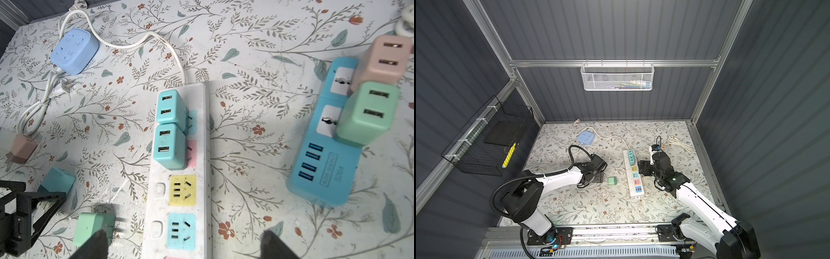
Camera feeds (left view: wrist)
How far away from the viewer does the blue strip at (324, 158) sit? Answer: 209 millimeters.
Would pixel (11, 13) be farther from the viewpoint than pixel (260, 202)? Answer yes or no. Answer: Yes.
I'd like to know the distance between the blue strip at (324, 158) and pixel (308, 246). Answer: 87 millimeters.
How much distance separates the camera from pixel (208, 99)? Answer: 297 millimeters.
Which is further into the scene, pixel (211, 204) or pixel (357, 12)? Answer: Pixel (357, 12).
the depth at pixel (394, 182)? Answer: 216 millimeters.
